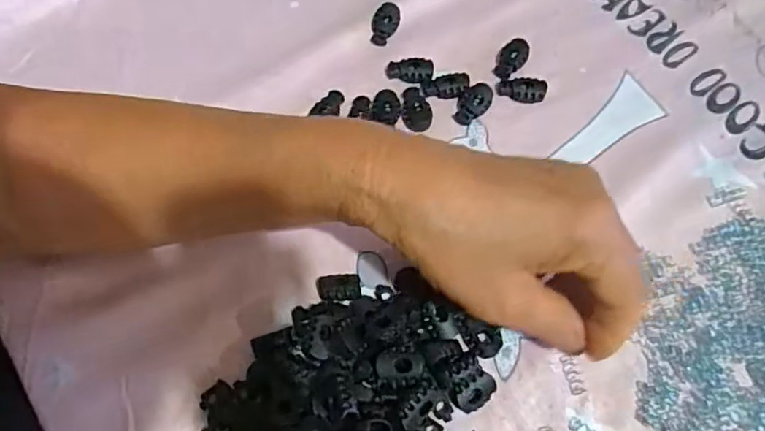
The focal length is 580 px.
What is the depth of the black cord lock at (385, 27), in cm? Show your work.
Opposite edges: (394, 3), (374, 44)
True span ≈ 3.1 cm
Span in the image = √((394 - 374)² + (44 - 3)²) = 46 px
Depth = focal length · true span / span in the image = 580 · 3.1 / 46 = 39.1 cm
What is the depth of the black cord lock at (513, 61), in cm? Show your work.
Opposite edges: (493, 72), (528, 43)
True span ≈ 2.9 cm
Span in the image = √((528 - 493)² + (72 - 43)²) = 45 px
Depth = focal length · true span / span in the image = 580 · 2.9 / 45 = 37.4 cm
